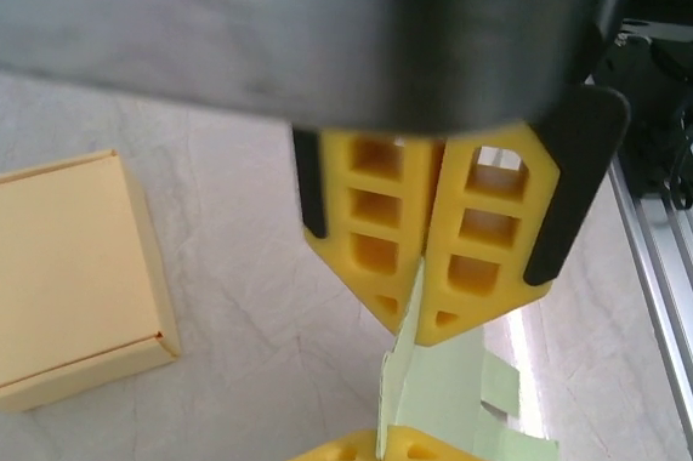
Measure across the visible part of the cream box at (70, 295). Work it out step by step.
True size ≈ 15.6 cm
Opposite edges: (42, 166), (91, 387)
Size in pixels = √((91 − 42)² + (387 − 166)²) = 226 px
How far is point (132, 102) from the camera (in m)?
0.409
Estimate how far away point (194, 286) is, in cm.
34.9
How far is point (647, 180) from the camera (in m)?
0.429
